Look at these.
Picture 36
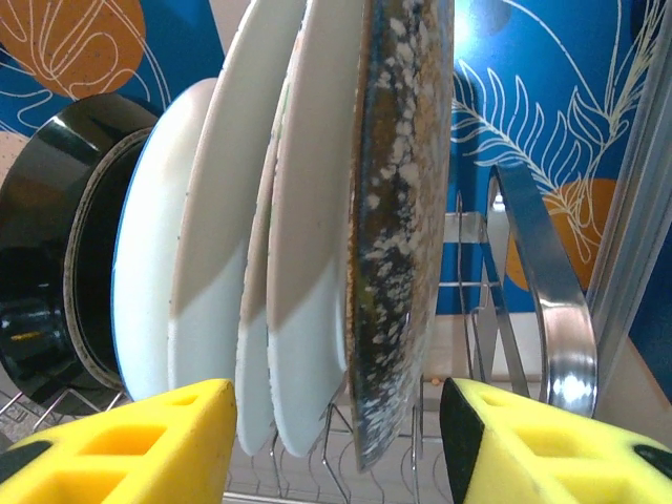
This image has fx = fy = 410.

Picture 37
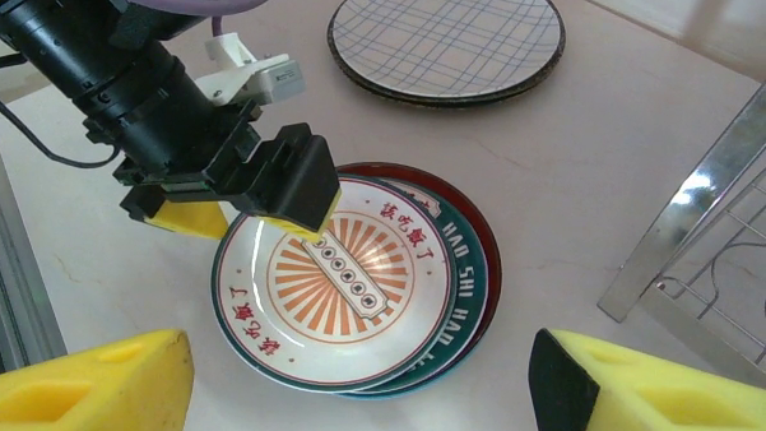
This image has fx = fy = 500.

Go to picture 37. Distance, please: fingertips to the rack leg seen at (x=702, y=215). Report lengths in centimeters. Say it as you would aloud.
Twenty-seven centimetres.

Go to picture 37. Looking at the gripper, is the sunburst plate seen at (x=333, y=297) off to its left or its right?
Left.

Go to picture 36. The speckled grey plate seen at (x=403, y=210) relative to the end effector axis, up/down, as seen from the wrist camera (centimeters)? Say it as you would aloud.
Four centimetres up.

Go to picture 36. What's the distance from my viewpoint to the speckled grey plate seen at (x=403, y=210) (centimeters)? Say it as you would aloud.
Nine centimetres.

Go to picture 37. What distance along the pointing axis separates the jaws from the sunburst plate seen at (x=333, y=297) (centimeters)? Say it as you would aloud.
Twenty-two centimetres.

